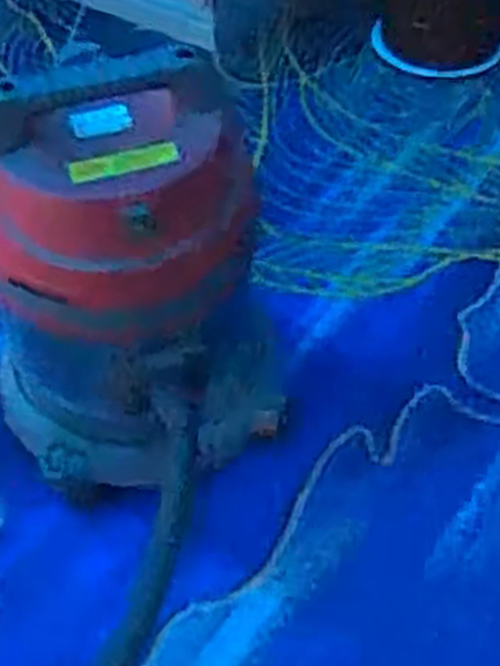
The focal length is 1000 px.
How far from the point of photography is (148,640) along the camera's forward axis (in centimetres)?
111.6

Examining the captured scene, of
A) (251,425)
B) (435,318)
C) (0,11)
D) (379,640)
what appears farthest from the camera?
(0,11)

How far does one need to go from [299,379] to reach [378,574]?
0.28m

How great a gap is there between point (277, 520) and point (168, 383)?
0.21m

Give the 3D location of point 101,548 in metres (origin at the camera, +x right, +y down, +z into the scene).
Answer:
(-0.176, 0.253, 1.193)

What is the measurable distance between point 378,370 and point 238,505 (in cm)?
30.4

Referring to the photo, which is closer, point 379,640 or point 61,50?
point 379,640

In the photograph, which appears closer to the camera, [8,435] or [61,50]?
[8,435]

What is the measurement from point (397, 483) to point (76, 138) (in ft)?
1.95

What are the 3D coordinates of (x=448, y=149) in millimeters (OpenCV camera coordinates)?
(346, -322, 1735)

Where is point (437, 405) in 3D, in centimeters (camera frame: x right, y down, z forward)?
(24.8, 9.4, 135.0)

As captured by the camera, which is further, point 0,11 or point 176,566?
point 0,11

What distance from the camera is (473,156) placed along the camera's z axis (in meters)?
1.70

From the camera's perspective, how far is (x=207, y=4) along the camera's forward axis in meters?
1.89

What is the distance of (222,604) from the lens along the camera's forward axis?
1.14 metres

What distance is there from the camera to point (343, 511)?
124.7 centimetres

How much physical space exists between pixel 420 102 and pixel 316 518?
86.1 cm

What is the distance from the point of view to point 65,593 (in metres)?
1.17

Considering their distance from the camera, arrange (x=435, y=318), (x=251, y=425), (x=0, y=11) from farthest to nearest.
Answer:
(x=0, y=11) > (x=435, y=318) > (x=251, y=425)

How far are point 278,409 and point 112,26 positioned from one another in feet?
3.59

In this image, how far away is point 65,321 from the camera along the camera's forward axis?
1.07m

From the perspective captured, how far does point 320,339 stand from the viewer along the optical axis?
4.657 ft

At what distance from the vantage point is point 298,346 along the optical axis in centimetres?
140.3
